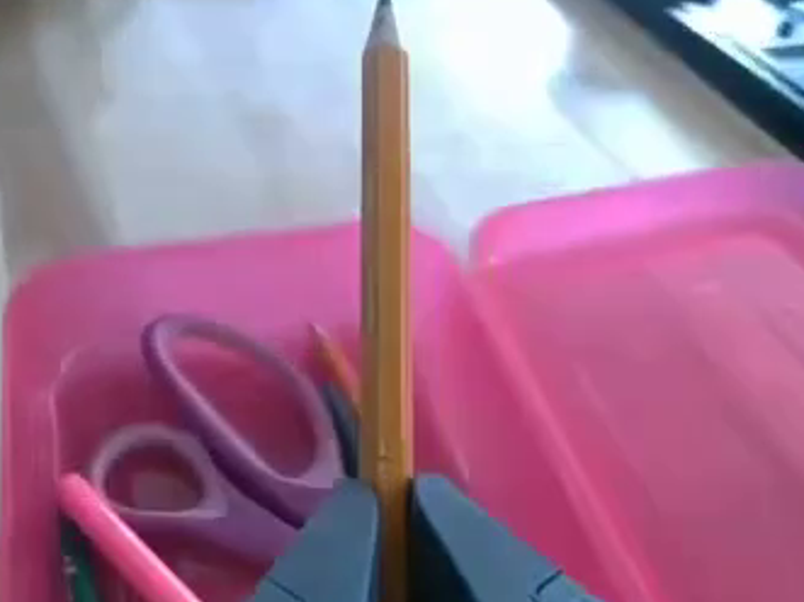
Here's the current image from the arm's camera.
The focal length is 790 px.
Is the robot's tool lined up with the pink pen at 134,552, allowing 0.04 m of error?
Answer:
No.
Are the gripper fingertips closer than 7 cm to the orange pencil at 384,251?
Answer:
Yes.
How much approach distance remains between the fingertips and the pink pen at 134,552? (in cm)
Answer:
~8 cm.
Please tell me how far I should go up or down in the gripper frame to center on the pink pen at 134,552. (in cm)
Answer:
Down 6 cm.
